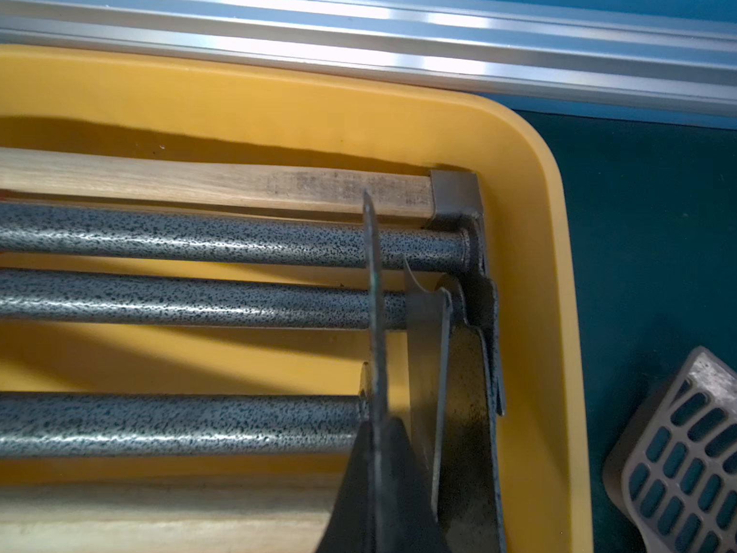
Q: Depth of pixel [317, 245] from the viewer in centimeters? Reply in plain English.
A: Pixel [317, 245] has a depth from the camera of 15.2 cm.
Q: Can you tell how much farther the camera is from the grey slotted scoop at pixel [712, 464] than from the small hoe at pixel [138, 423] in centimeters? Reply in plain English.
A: From the camera, the grey slotted scoop at pixel [712, 464] is more distant than the small hoe at pixel [138, 423] by 3.2 cm.
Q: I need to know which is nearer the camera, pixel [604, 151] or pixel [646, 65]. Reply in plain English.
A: Measured from the camera, the closer of pixel [604, 151] and pixel [646, 65] is pixel [646, 65].
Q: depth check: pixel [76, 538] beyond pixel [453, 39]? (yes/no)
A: No.
